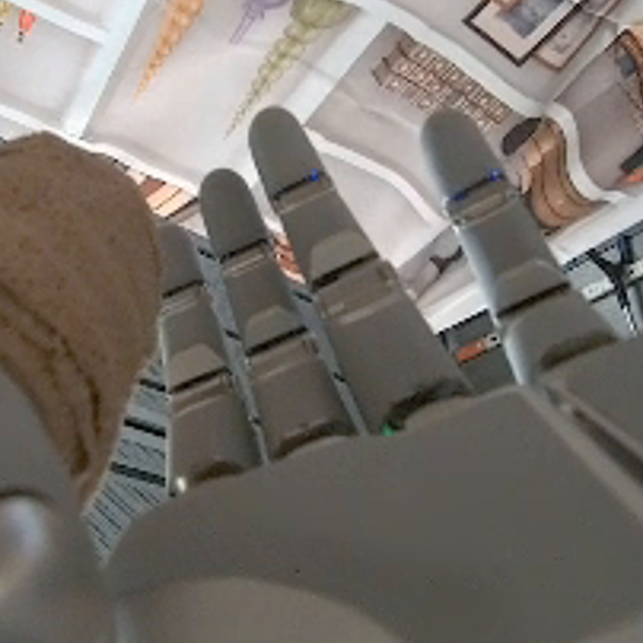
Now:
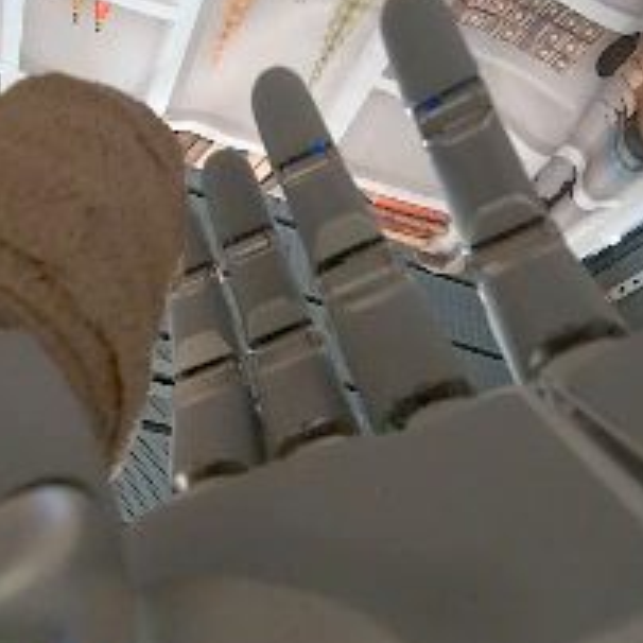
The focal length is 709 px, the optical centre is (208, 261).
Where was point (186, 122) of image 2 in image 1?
[103, 145]
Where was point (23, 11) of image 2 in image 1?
out of view
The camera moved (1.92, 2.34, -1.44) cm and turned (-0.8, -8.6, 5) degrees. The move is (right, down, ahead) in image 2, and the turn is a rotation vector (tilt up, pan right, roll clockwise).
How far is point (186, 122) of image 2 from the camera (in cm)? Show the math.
Match in image 1: (103, 145)
Lens distortion: small, but non-square pixels can throw off triangulation
Depth ≈ 85.7 cm
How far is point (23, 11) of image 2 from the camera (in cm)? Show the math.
Match in image 1: out of view, so can't triangulate
Depth ≈ 76.4 cm
